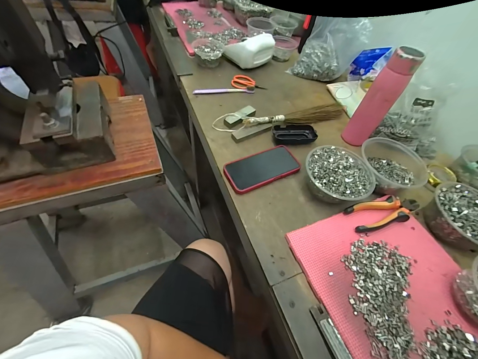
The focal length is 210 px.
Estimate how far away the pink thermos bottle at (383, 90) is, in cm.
47.5
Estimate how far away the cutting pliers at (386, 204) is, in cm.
41.5
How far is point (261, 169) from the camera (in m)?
0.47
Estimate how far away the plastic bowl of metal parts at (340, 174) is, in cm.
44.3
